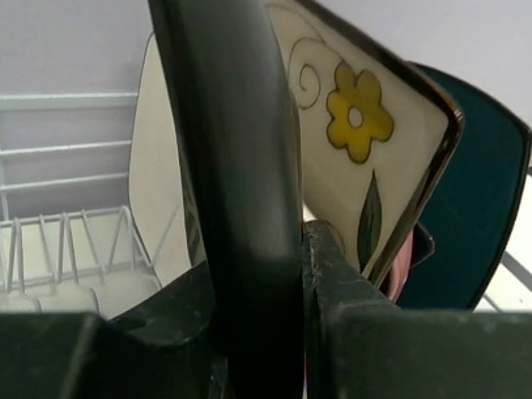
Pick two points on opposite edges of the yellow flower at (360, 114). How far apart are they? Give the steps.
Physical span ≈ 4.1 cm
Endpoints: (360, 73), (360, 162)
Span in the image = 162 − 73 = 89 px
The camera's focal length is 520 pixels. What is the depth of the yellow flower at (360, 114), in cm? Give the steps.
Depth = focal length × physical span ÷ span in the image = 520 × 4.1 ÷ 89 = 24.0 cm
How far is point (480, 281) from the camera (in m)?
0.293
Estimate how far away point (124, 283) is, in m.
0.362
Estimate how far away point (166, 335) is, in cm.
6.7
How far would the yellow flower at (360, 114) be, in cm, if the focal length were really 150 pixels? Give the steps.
Depth = focal length × physical span ÷ span in the image = 150 × 4.1 ÷ 89 = 6.9 cm
